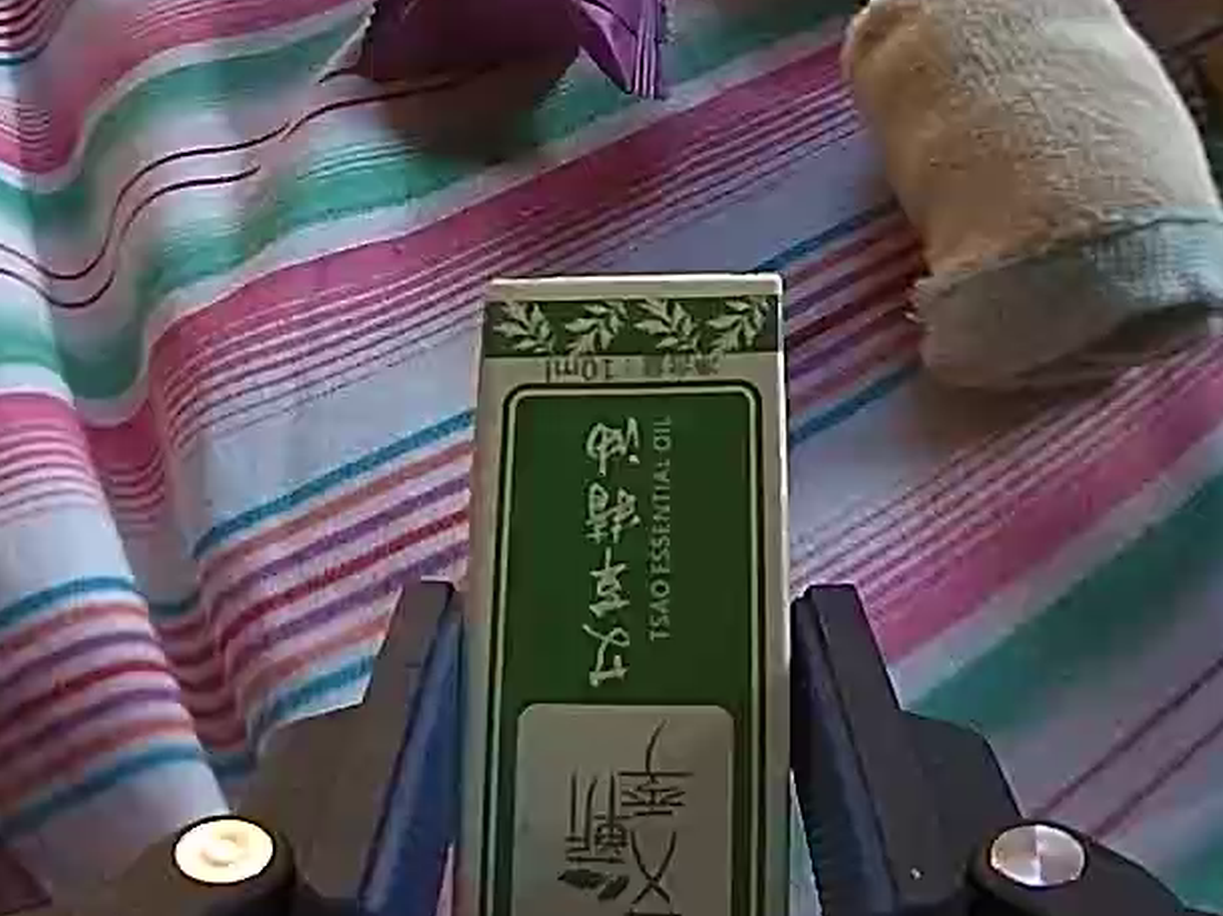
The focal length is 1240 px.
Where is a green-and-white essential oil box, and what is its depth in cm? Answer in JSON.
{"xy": [630, 494], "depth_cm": 11.9}
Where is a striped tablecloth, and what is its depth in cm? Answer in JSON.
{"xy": [151, 175], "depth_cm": 22.8}
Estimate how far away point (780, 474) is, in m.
0.118
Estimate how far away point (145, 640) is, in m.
0.180
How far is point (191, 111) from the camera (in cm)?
23.8
